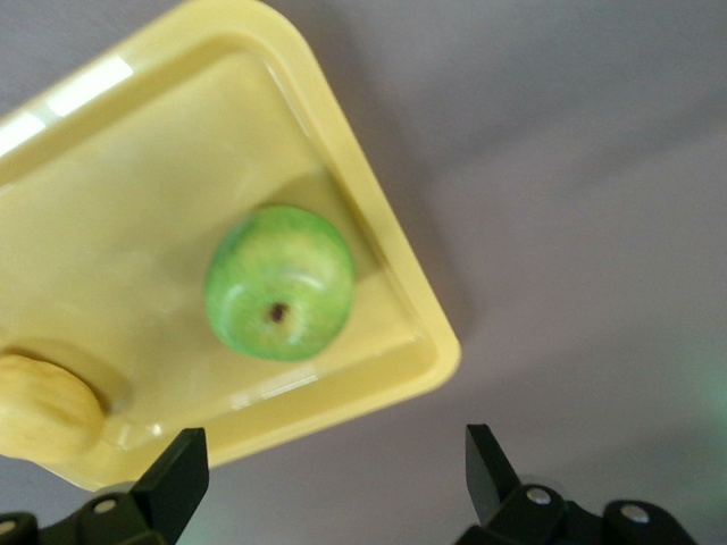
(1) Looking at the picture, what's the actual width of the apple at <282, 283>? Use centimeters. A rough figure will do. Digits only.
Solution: 7
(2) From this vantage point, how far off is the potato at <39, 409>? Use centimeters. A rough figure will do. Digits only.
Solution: 28
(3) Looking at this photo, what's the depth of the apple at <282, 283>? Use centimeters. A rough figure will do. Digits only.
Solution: 20
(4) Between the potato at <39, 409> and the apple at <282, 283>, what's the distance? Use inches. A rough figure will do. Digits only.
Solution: 8
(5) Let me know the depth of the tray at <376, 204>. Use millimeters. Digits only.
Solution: 225
